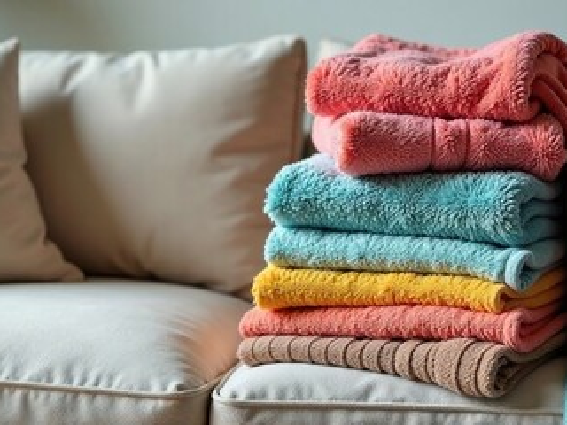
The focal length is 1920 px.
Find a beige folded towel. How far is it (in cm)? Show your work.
Position in the image: (411, 360)
Edges: (238, 349), (564, 346)
Span in the image = √((564 − 238)² + (349 − 346)²) = 326 px
Actual span ≈ 35.8 cm
Distance = focal length × actual span / span in the image = 1920 × 35.8 / 326 = 210.8 cm
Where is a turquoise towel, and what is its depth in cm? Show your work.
Position in the image: (415, 204)
Edges: (266, 193), (560, 211)
Span in the image = √((560 − 266)² + (211 − 193)²) = 295 px
Actual span ≈ 32.8 cm
Distance = focal length × actual span / span in the image = 1920 × 32.8 / 295 = 213.5 cm
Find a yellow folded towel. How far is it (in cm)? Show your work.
Position in the image: (397, 289)
Edges: (252, 285), (564, 293)
Span in the image = √((564 − 252)² + (293 − 285)²) = 312 px
Actual span ≈ 35.2 cm
Distance = focal length × actual span / span in the image = 1920 × 35.2 / 312 = 216.6 cm
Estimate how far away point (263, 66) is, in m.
2.780
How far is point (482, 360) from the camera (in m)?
2.063
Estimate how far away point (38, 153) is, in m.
2.844
